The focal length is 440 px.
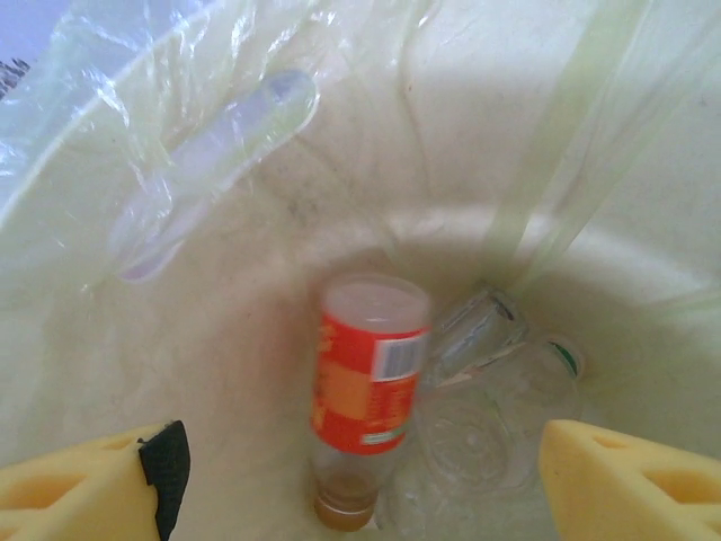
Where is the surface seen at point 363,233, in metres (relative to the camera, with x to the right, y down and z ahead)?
(0.001, -0.021, 0.226)

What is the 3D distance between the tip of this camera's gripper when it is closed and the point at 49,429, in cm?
8.0

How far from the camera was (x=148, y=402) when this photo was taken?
0.151 meters

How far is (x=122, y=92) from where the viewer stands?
105 millimetres

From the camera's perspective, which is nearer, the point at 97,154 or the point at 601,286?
the point at 97,154

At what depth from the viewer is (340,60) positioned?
13.4cm

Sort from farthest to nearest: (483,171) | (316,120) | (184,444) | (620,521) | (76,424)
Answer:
1. (483,171)
2. (316,120)
3. (76,424)
4. (184,444)
5. (620,521)

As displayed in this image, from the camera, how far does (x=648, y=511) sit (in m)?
0.061

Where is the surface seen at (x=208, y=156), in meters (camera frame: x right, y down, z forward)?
(-0.044, -0.035, 0.129)

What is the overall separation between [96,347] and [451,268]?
8.33 inches

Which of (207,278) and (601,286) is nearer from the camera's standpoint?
(207,278)

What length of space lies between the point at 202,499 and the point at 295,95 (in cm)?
16.1

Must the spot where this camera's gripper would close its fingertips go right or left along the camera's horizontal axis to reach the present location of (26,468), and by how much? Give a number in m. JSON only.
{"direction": "left", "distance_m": 0.054}

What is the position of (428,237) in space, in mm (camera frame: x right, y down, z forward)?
(40, -22, 262)

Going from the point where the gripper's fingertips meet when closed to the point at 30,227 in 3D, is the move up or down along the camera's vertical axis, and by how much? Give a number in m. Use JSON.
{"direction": "up", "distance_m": 0.046}

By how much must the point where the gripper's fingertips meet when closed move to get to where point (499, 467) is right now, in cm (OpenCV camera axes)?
(9.5, 9.7, 21.1)

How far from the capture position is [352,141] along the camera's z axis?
6.64 inches

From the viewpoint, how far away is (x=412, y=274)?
27.9cm

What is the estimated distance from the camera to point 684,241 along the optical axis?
0.187 meters

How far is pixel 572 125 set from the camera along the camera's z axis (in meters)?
0.173

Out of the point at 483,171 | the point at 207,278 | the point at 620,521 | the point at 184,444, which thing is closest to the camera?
the point at 620,521

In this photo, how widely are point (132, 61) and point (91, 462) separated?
8.9cm

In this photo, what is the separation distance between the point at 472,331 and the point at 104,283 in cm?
24.2

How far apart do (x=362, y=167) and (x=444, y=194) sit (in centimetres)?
5.8

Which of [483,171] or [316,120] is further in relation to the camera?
[483,171]

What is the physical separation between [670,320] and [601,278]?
38mm

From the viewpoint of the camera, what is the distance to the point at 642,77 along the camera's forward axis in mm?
146
